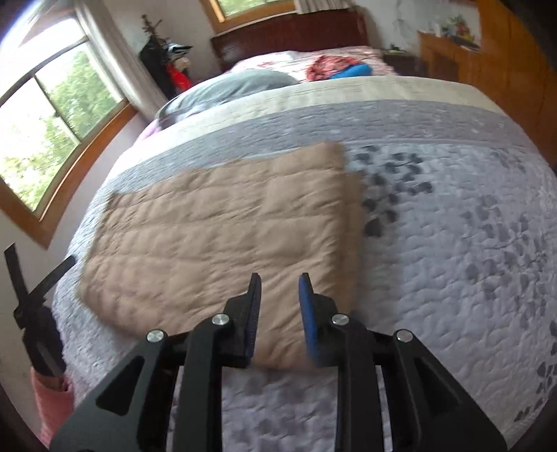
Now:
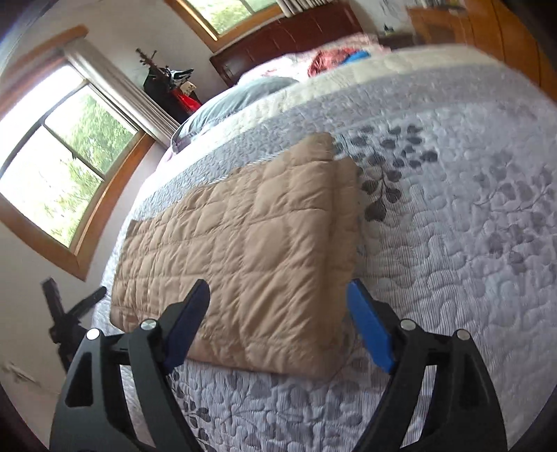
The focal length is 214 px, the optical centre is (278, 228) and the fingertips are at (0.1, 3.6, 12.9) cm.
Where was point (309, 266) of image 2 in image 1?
[325, 269]
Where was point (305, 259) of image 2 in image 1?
[322, 262]
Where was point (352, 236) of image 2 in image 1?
[356, 249]
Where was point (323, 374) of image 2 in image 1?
[323, 371]
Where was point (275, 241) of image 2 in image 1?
[291, 240]
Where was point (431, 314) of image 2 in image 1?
[415, 324]
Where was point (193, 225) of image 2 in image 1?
[190, 207]
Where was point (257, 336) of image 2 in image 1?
[266, 329]
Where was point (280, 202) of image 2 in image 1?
[297, 203]
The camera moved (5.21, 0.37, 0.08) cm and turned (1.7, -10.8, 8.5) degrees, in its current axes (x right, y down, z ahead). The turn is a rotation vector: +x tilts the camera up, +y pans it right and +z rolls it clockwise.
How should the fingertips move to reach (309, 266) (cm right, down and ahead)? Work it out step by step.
Match in image 1: (325, 269)
Lens distortion: small
Without the rotation = (325, 269) rotated by (-1.7, 10.8, -8.5) degrees = (377, 267)
Disparity in x = 377 - 309 = 68 px
Pixels from centre = 377 - 278 = 99 px
Depth = (focal length · move right - pixels from centre · move ahead) / disparity = (214 · 5.21 - 99 · 0.08) / 68 = (1114.94 - 7.92) / 68 = 1107.02 / 68 = 16.3 cm
Right of the camera = (x - centre x) · depth / focal length = (309 - 278) · 16.3 / 214 = 2.4 cm
Down from the camera = (y - centre y) · depth / focal length = (266 - 228) · 16.3 / 214 = 2.9 cm
From the fingertips = (right, down, depth) - fingertips = (2.4, 2.9, 16.3) - (0.1, 3.6, 12.9) = (2.3, -0.7, 3.4) cm
Between the fingers? no
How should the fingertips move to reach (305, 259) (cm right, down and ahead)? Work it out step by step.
Match in image 1: (322, 262)
Lens distortion: small
Without the rotation = (322, 262) rotated by (-1.7, 10.8, -8.5) degrees = (372, 260)
Disparity in x = 372 - 305 = 67 px
Pixels from centre = 372 - 278 = 94 px
Depth = (focal length · move right - pixels from centre · move ahead) / disparity = (214 · 5.21 - 94 · 0.08) / 67 = (1114.94 - 7.52) / 67 = 1107.42 / 67 = 16.5 cm
Right of the camera = (x - centre x) · depth / focal length = (305 - 278) · 16.5 / 214 = 2.1 cm
Down from the camera = (y - centre y) · depth / focal length = (259 - 228) · 16.5 / 214 = 2.4 cm
From the fingertips = (right, down, depth) - fingertips = (2.1, 2.4, 16.5) - (0.1, 3.6, 12.9) = (2.0, -1.2, 3.6) cm
Between the fingers? no
